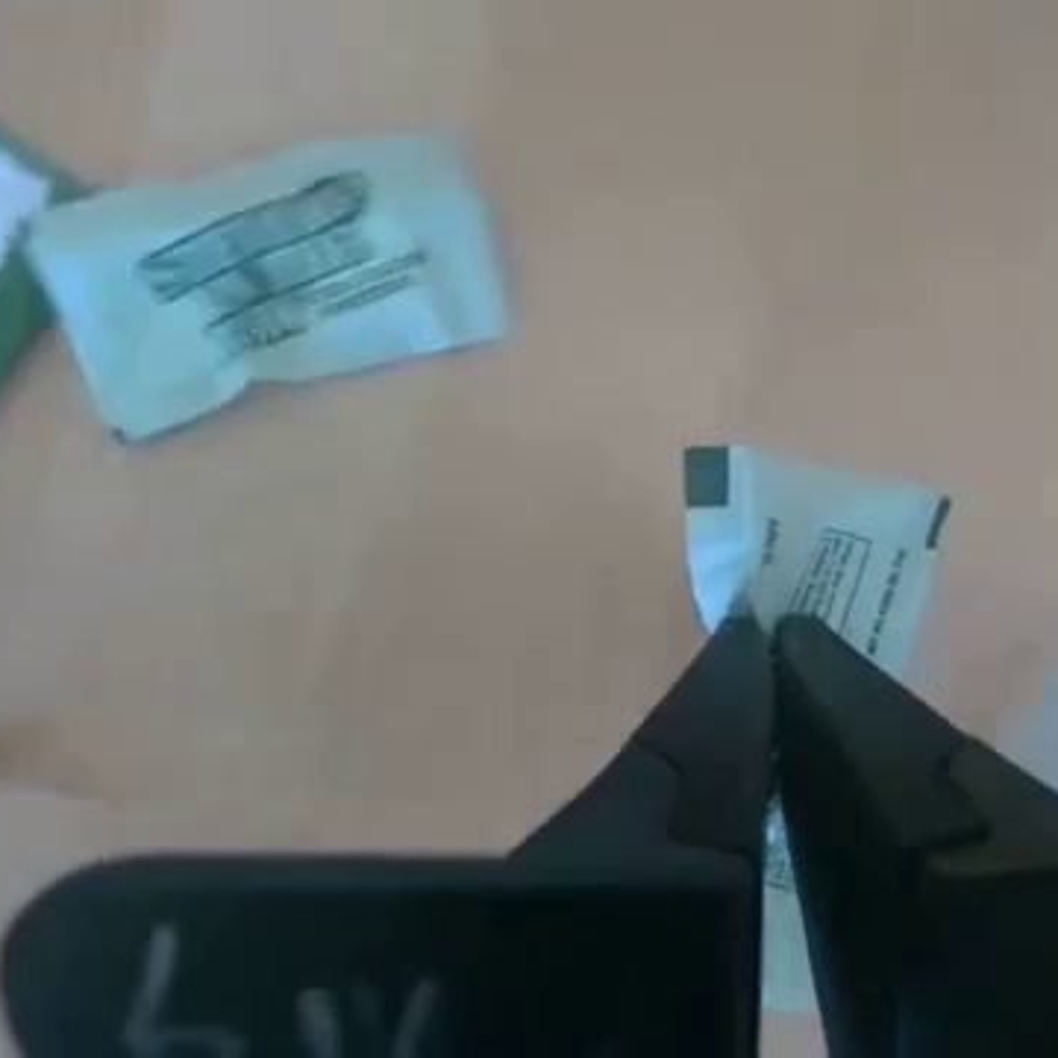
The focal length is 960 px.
In standard image pixel coordinates, would the check x(the small white packet near (x=815, y=539)) > x(the small green-white packet near (x=292, y=268)) pass?
yes
If you index the photo as a matrix with rows counted from the top, does the small green-white packet near (x=292, y=268) sit in an earlier row than the small white packet near (x=815, y=539)?
yes
Which way does the small green-white packet near (x=292, y=268) slide in the picture if it's pulled away from the small white packet near (x=815, y=539), right or left?
left
